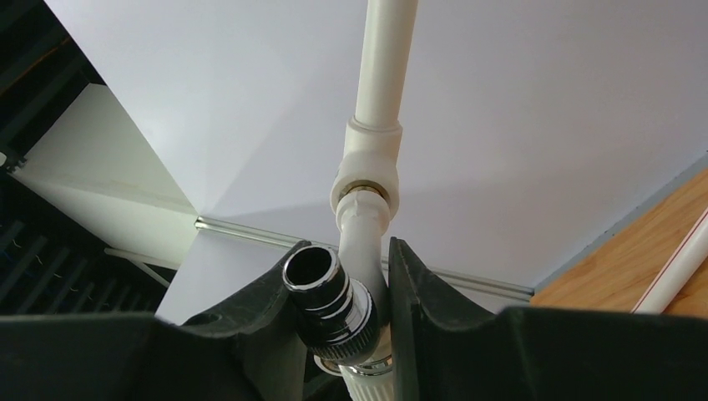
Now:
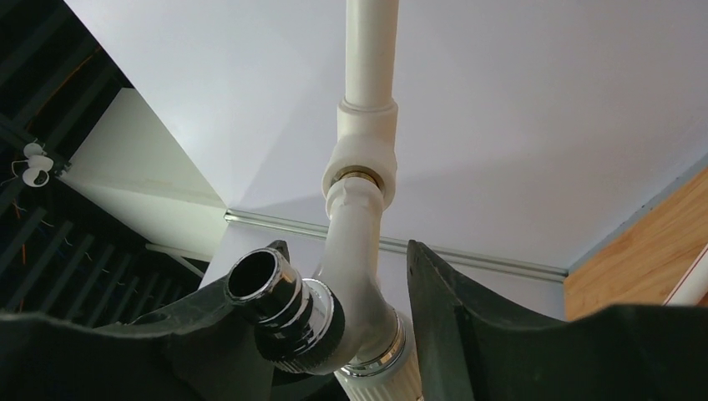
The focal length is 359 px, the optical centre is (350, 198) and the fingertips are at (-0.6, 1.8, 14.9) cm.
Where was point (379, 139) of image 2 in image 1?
[386, 157]
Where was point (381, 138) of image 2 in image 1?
[389, 156]
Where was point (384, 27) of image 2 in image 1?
[395, 56]
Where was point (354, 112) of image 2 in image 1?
[363, 130]
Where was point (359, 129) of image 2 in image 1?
[368, 147]
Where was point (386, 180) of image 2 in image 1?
[391, 194]
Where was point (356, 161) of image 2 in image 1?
[365, 176]
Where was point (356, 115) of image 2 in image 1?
[365, 134]
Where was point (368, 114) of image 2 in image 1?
[377, 134]
